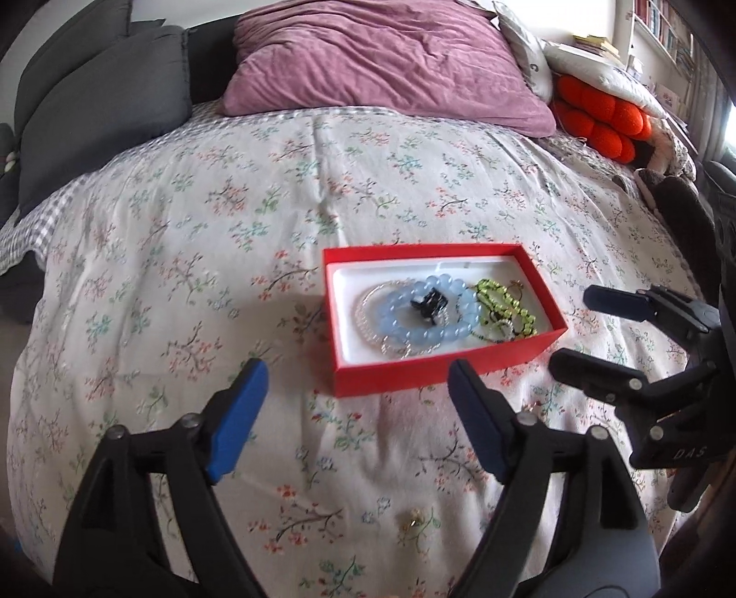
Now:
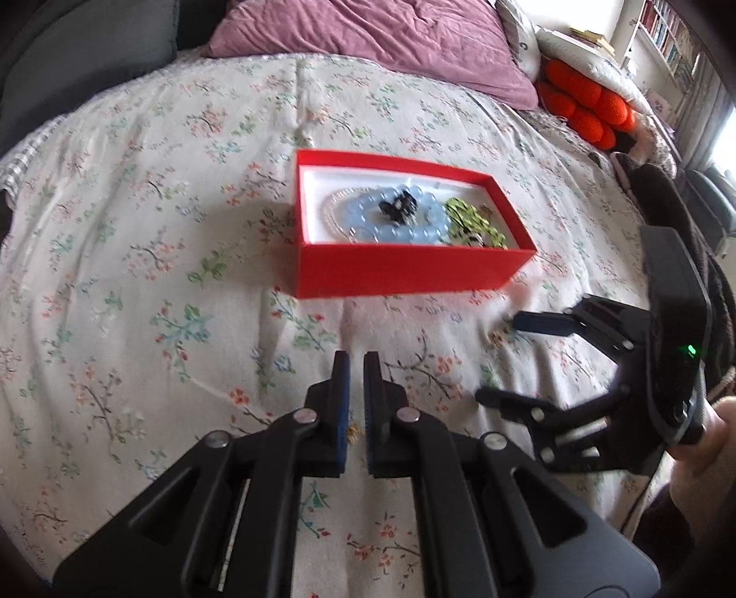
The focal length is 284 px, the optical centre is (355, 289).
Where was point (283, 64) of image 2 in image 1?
[299, 125]
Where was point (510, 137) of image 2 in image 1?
[535, 179]
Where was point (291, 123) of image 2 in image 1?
[314, 197]
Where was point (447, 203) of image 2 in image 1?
[477, 285]
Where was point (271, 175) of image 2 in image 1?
[299, 263]
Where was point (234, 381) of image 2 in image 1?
[281, 478]
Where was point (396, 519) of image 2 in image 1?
[426, 583]
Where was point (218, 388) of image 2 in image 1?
[267, 484]
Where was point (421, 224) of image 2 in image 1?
[451, 317]
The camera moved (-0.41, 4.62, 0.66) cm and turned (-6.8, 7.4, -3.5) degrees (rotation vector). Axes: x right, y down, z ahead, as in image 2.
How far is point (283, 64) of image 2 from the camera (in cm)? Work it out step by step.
Match in image 1: (299, 125)
Lens distortion: too large to triangulate
Depth ≈ 32.2 cm
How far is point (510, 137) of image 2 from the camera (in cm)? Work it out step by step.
Match in image 1: (535, 179)
Lens distortion: too large to triangulate
Depth ≈ 36.8 cm
